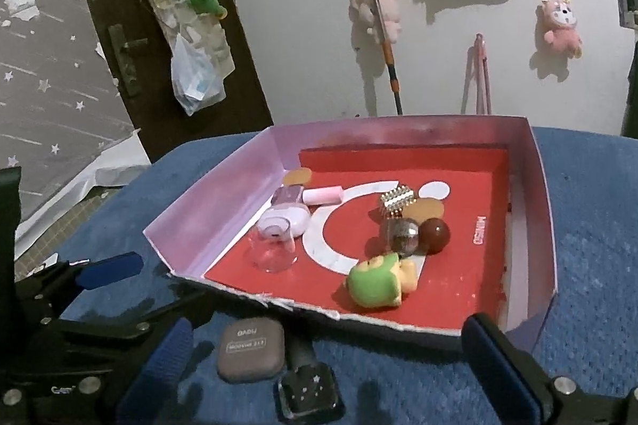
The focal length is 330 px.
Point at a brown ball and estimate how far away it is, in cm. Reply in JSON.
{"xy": [434, 235], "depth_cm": 24.4}
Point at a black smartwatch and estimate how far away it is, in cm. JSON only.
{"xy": [309, 394], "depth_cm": 16.9}
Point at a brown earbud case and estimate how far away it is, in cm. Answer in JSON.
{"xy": [252, 350], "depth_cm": 20.6}
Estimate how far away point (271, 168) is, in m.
0.429
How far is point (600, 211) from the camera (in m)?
0.230
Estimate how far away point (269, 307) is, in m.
0.225
